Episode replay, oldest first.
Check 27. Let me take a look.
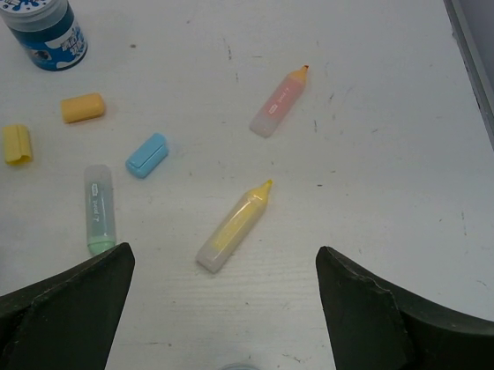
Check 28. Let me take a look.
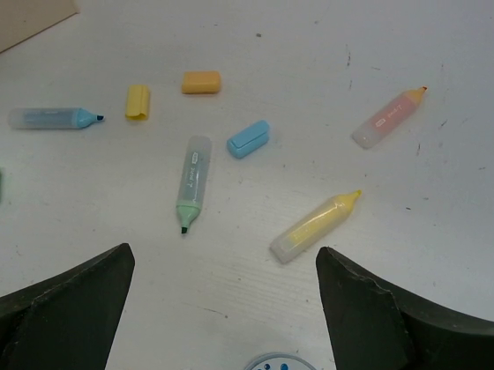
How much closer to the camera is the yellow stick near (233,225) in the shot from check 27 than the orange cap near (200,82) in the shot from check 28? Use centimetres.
6.2 cm

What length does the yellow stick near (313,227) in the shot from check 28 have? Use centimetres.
approx. 10.7 cm

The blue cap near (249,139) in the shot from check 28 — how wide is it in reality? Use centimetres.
approx. 2.4 cm

